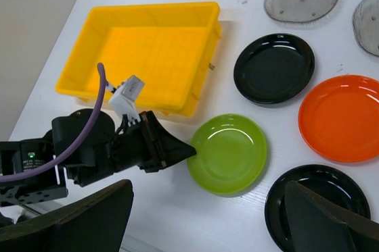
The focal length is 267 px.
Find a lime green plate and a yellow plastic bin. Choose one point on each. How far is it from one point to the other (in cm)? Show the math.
Lime green plate: at (227, 152), depth: about 48.8 cm
Yellow plastic bin: at (212, 32), depth: about 52.7 cm
Offset across the image: about 24.2 cm
Depth offset = 52.7 - 48.8 = 3.9 cm
Total distance = sqrt(offset across the image^2 + depth offset^2) = sqrt(24.2^2 + 3.9^2) = 24.5 cm
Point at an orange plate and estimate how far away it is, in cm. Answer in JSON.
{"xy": [350, 117], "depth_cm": 43.4}
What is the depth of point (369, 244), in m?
0.066
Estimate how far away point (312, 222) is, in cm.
10.5
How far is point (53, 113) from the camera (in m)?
0.701
